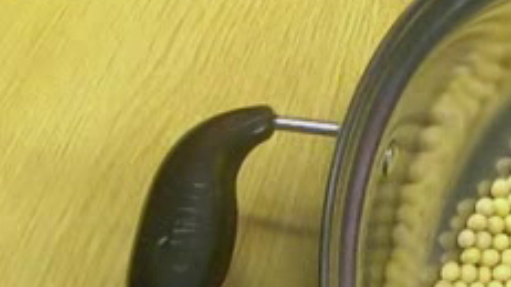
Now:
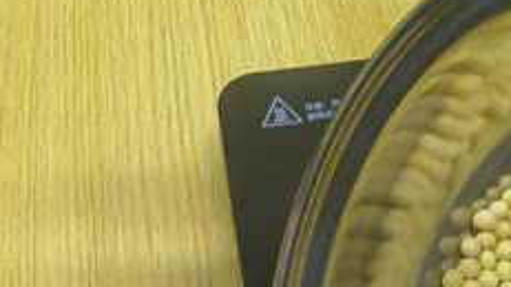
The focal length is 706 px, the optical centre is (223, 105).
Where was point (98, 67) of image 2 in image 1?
out of view
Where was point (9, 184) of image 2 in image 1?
out of view
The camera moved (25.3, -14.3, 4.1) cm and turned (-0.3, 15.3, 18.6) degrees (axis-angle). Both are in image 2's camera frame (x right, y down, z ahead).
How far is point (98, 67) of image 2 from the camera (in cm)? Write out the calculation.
Match in image 1: out of view, so can't triangulate
Depth by eye ≈ 30.3 cm
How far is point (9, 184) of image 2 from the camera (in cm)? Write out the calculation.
Match in image 1: out of view, so can't triangulate
Depth by eye ≈ 27.0 cm
